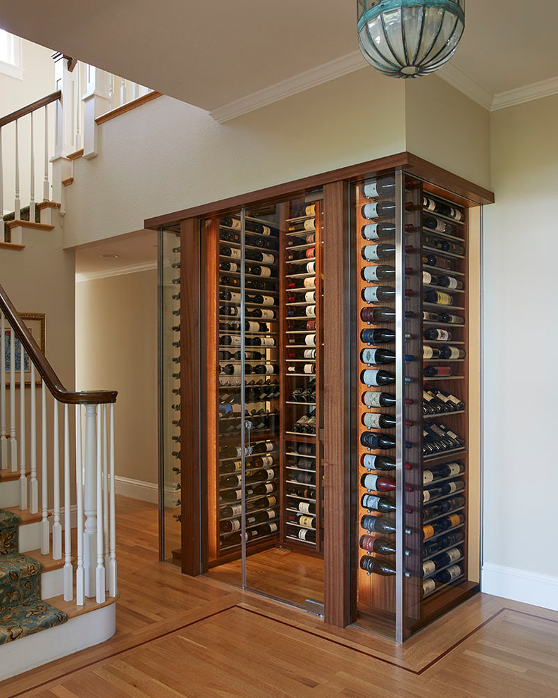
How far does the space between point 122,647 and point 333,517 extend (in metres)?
1.31

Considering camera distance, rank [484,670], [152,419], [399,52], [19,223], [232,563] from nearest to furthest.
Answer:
[399,52], [484,670], [232,563], [19,223], [152,419]

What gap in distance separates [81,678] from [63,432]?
3.19 metres

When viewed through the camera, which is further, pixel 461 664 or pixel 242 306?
pixel 242 306

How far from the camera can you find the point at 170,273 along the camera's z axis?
4.53m

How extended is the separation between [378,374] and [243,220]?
1.42 meters

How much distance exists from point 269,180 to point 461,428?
1.99 m

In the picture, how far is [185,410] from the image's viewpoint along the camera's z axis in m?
4.36

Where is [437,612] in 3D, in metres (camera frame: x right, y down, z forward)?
(0.92, 1.53, 3.54)

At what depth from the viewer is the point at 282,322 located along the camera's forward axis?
3844 millimetres

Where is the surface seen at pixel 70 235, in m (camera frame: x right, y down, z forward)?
(-1.92, -1.04, 5.59)

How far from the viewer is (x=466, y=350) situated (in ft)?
12.9

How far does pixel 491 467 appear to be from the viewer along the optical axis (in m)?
3.92

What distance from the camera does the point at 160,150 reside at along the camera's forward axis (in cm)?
459

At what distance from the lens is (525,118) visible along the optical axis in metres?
3.79

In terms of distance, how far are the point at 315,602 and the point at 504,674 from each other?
1125mm

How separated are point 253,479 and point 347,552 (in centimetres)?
85

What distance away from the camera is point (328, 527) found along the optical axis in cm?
349

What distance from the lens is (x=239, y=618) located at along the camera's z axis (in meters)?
3.54

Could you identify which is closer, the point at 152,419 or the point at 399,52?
the point at 399,52

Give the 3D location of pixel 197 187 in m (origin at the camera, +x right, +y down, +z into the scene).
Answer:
(-0.57, -1.13, 4.27)

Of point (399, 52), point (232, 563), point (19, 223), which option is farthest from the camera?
point (19, 223)

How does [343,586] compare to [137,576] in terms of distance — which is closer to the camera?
[343,586]
